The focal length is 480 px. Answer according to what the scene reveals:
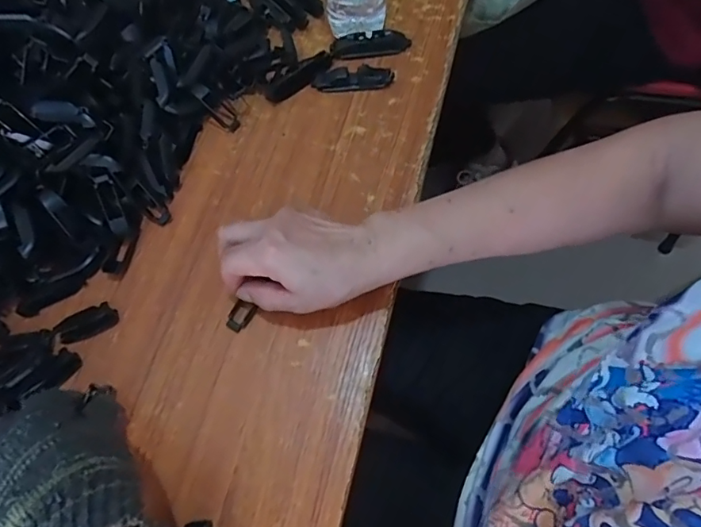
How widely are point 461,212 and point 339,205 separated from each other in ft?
0.430

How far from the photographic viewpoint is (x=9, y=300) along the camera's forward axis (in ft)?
1.403

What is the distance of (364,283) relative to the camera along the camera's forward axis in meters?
0.363

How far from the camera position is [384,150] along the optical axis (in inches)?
18.38

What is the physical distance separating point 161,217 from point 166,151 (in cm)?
6.0

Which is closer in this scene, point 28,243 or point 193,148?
point 28,243

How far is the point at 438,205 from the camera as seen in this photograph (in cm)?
36.8

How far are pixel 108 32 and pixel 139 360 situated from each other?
301 millimetres

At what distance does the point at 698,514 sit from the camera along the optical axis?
21.1 cm

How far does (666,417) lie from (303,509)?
0.246 m

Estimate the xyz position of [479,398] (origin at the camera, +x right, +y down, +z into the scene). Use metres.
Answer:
(0.129, 0.134, 0.483)

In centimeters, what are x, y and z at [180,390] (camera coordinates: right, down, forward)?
(-13.7, 10.2, 39.1)

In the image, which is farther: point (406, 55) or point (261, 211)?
point (406, 55)

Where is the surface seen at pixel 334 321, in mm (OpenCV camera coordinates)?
(-14, 49, 407)

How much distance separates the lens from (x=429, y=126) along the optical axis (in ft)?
1.557

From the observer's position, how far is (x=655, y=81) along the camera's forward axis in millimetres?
685

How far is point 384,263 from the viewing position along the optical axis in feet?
1.179

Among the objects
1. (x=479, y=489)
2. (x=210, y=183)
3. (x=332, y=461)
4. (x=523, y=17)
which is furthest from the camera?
(x=523, y=17)

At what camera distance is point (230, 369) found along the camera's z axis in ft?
1.299

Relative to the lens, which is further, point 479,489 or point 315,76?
point 315,76

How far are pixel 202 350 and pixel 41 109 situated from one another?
0.795 feet

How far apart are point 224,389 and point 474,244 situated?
0.228 m

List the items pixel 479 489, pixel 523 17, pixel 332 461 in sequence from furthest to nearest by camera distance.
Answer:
pixel 523 17 → pixel 479 489 → pixel 332 461
